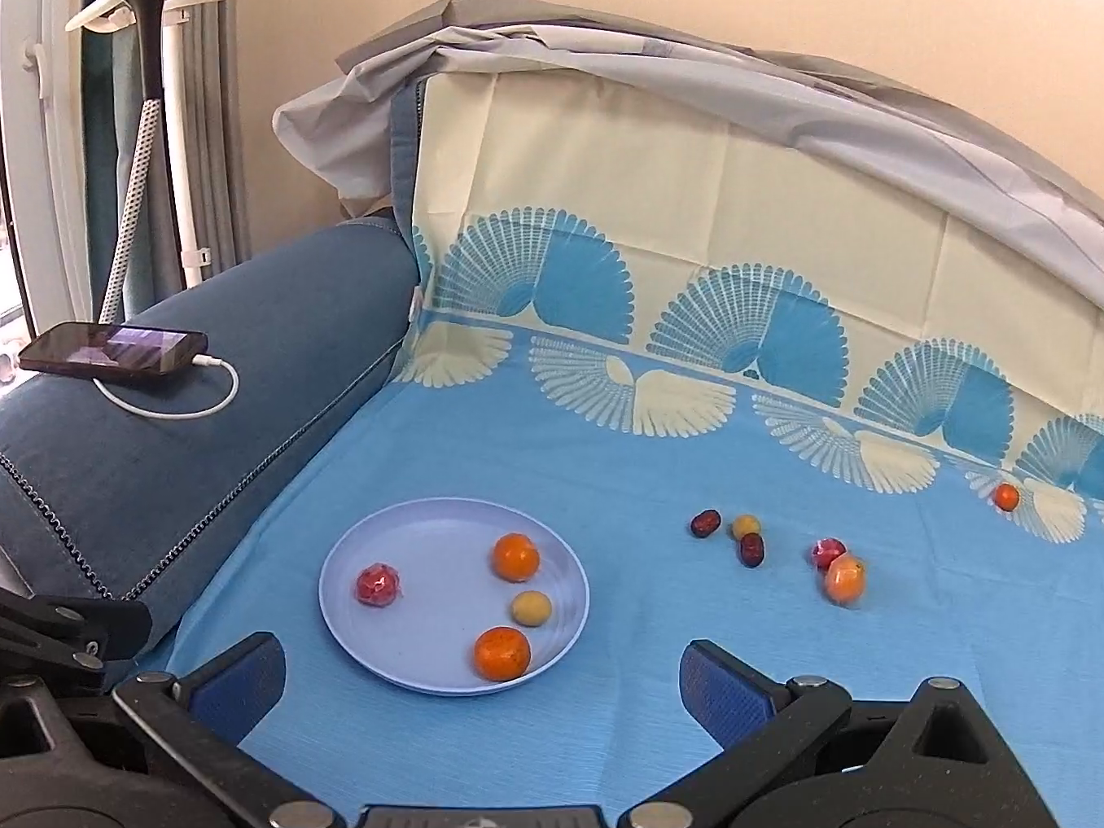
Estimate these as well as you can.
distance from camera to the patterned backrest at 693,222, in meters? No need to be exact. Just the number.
0.68
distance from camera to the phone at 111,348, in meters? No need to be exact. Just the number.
0.41
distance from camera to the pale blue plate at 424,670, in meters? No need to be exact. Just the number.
0.40
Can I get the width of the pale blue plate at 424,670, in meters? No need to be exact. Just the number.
0.20
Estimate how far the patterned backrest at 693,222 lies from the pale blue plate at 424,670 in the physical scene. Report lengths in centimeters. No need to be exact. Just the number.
62
